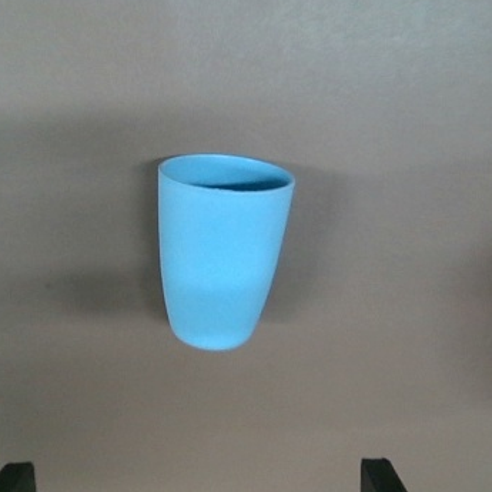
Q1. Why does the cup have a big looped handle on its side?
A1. It doesn't have one; the cup's visible sides are smooth, with no handle.

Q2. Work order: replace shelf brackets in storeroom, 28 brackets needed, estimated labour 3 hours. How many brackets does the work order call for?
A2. 28 brackets

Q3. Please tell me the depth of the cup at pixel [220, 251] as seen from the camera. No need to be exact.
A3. 12 in

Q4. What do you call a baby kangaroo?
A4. A joey

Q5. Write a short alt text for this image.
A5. A plain tumbler on a bare surface, seen from a gripper's camera.

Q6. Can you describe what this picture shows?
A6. A light blue cup sits on a plain greyish-beige surface, with the dark tips of a gripper visible at the bottom edge.

